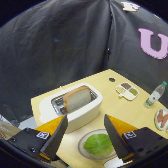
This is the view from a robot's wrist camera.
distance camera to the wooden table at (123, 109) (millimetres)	369
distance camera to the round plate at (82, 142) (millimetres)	217
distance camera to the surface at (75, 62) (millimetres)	720
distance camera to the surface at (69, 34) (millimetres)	511
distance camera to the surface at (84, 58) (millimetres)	731
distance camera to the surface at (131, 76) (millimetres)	660
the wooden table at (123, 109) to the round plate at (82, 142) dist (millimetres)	297
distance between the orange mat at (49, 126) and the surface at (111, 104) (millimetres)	383
